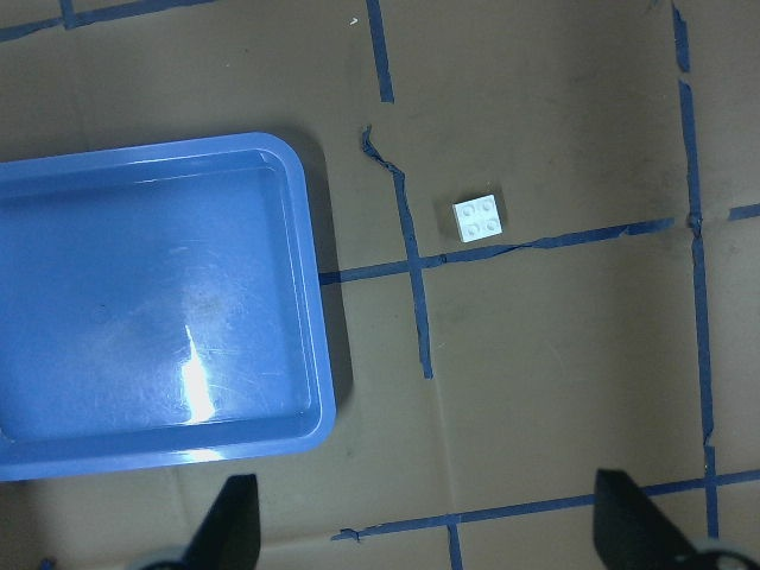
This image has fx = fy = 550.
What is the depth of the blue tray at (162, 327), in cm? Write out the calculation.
Physical size ≈ 26.4 cm
Edge pixels: (138, 148), (169, 465)
Apparent size = sqrt((169 - 138)^2 + (465 - 148)^2) = 319 px
Distance from the camera = focal length * physical size / apparent size = 550 * 26.4 / 319 = 45.5 cm
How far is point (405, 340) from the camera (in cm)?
47.8
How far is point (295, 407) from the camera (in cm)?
48.8
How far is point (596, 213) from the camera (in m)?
0.458
